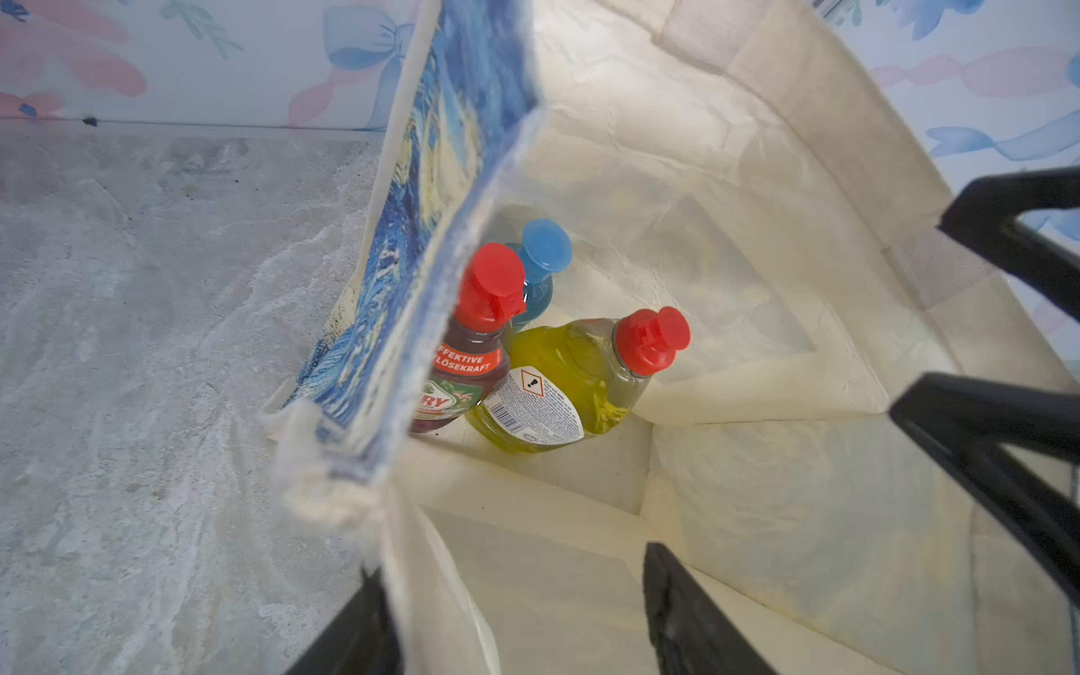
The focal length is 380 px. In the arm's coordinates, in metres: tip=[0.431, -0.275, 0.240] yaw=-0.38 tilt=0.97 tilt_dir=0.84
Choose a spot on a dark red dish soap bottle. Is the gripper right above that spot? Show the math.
Dark red dish soap bottle: at (466, 361)
Spot straight below the gripper: (396, 534)
Error right in the picture ≈ -0.006 m, ignoring height (the point only appears right of the landing spot because of the viewpoint)
Error up in the picture ≈ 0.068 m
Picture right, in the arm's axes = (cos(yaw), sin(yaw)) = (cos(-0.38), sin(-0.38)) = (0.929, -0.371)
Picture up, in the arm's axes = (-sin(yaw), cos(yaw)) = (0.371, 0.929)
Move = error right × picture right + error up × picture up = -0.006 × (0.929, -0.371) + 0.068 × (0.371, 0.929) = (0.020, 0.065) m
New position = tip + move = (0.431, -0.275) + (0.020, 0.065) = (0.451, -0.210) m
Distance to move = √(0.020² + 0.065²) = 0.068 m
Lined up (within 0.02 m)? 0.068 ≥ 0.02, so no
